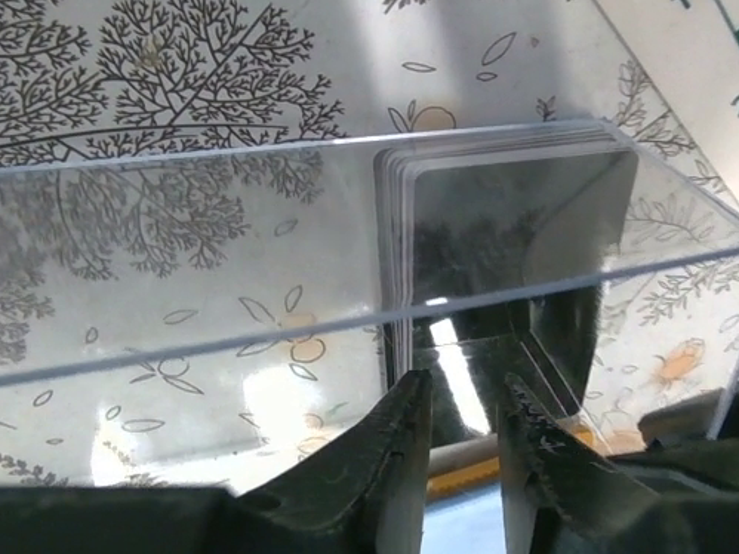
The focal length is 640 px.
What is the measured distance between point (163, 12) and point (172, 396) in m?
0.093

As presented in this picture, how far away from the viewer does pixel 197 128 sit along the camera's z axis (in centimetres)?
13.5

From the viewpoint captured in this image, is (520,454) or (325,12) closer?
(520,454)

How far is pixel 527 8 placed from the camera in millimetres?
133

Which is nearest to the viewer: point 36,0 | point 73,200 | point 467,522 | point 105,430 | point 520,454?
point 520,454

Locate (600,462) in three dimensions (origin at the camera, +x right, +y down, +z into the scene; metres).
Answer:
(0.033, 0.026, 0.085)

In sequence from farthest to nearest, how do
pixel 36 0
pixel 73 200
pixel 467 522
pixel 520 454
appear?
pixel 467 522, pixel 73 200, pixel 36 0, pixel 520 454

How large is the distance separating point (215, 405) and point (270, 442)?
0.023 m

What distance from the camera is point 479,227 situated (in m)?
0.149

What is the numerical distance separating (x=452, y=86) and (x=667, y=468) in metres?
0.092

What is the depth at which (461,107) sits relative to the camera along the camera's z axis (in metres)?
0.142

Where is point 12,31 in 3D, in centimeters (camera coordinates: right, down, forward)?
(-6.0, -4.1, 12.0)

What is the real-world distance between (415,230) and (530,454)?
7.2 cm

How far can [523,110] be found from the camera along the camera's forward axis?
146 mm

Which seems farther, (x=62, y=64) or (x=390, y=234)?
(x=390, y=234)

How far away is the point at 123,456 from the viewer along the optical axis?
180 millimetres

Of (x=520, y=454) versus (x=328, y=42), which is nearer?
(x=520, y=454)

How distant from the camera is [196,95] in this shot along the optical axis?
0.131m

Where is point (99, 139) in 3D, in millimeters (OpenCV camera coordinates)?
(-51, -26, 133)

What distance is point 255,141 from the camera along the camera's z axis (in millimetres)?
139

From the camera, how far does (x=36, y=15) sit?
0.119 metres

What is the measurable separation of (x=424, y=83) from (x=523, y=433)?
0.257ft

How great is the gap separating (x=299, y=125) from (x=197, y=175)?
0.077 ft
